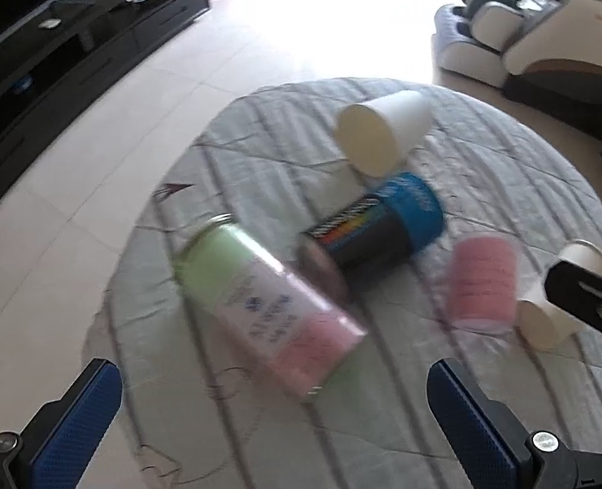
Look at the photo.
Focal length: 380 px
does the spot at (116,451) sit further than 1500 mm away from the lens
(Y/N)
N
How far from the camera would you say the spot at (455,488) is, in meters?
0.229 m
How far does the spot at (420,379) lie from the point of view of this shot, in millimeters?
271 mm
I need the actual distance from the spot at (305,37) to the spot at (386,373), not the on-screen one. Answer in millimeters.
1747 mm
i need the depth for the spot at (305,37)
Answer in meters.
1.635 m
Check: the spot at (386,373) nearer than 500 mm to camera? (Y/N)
Y
